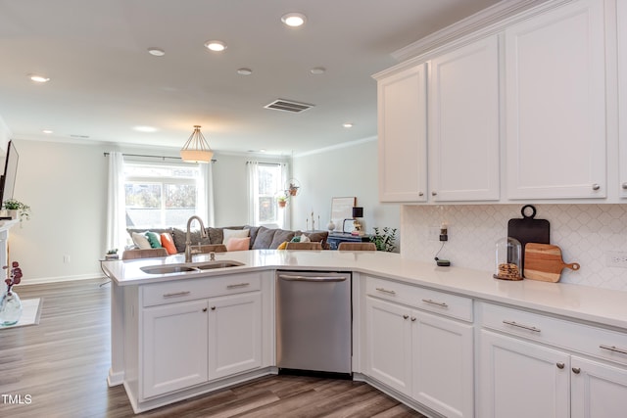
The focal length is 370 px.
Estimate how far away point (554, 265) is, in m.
2.16
